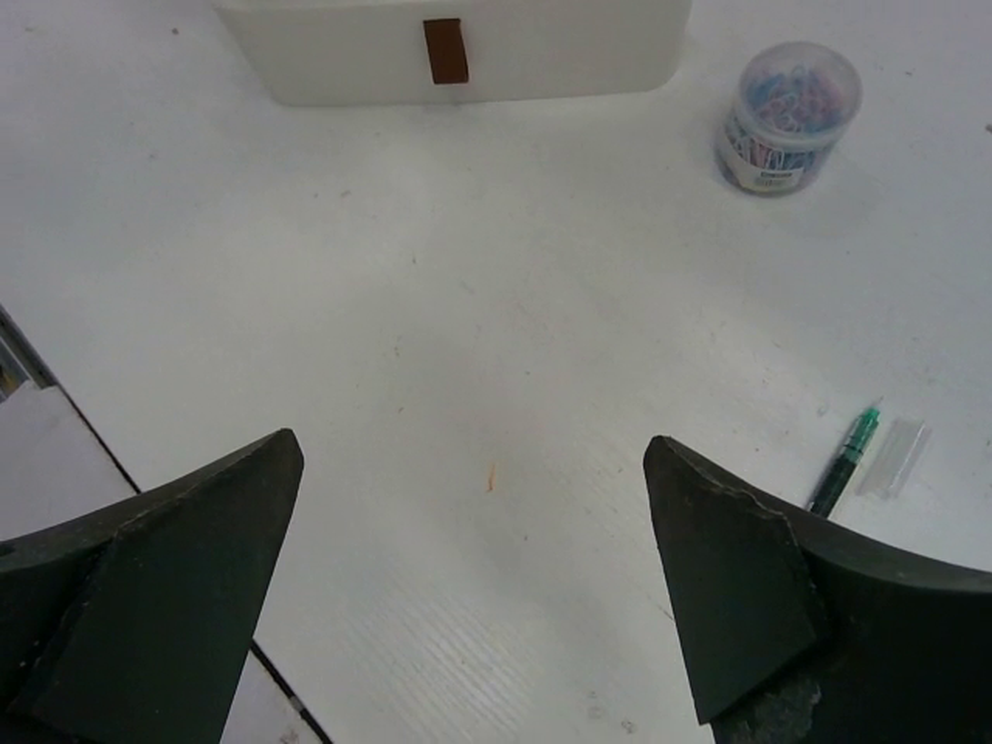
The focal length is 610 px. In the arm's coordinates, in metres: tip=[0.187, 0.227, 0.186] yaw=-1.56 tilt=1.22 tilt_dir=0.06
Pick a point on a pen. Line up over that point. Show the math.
Pen: at (839, 473)
Going straight down, the gripper lands at: (525, 520)
Error right in the picture ~ 0.153 m
Error up in the picture ~ 0.020 m
Picture right, in the arm's axes = (cos(yaw), sin(yaw)) = (cos(-1.56), sin(-1.56)) = (0.011, -1.000)
Picture up, in the arm's axes = (-sin(yaw), cos(yaw)) = (1.000, 0.011)
Move = error right * picture right + error up * picture up = 0.153 * (0.011, -1.000) + 0.020 * (1.000, 0.011) = (0.022, -0.153) m
Goal = tip + move = (0.187, 0.227) + (0.022, -0.153) = (0.209, 0.074) m
Distance to move = sqrt(0.022**2 + (-0.153)**2) = 0.155 m
Lined up before the move (within 0.02 m)? 0.155 >= 0.02, so no
